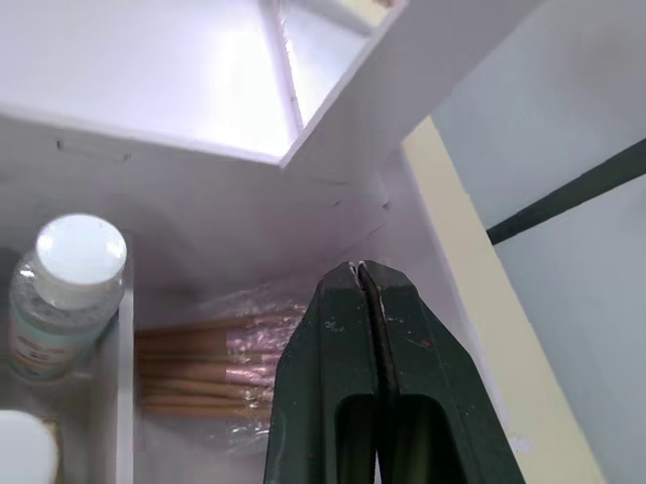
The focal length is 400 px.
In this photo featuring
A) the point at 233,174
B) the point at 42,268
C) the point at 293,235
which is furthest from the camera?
the point at 293,235

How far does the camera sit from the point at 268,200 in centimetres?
16.8

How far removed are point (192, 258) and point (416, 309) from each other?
0.142 m

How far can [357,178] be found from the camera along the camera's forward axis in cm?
17.1

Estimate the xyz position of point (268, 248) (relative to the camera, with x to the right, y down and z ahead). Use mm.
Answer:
(-28, 5, 203)

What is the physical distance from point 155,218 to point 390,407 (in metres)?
0.127

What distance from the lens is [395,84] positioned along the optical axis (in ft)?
0.415

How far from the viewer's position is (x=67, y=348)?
12.5 centimetres

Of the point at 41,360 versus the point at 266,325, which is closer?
the point at 41,360

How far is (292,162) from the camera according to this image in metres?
0.149

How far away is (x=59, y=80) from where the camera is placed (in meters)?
0.117

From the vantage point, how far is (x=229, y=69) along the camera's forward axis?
0.559ft

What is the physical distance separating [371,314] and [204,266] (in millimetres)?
144

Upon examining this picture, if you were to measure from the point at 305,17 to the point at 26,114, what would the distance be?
0.171 m

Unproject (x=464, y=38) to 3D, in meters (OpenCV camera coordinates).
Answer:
(0.041, -0.058, 0.114)

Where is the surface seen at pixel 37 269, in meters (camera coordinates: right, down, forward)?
(-0.077, 0.009, 0.105)

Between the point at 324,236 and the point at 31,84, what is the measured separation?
13.4cm

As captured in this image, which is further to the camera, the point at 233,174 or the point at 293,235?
the point at 293,235

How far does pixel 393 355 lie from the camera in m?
0.063

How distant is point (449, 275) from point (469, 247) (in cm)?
31.5

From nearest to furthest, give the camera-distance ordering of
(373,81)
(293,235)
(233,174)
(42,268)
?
(42,268) → (373,81) → (233,174) → (293,235)

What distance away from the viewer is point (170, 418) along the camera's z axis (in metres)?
0.191
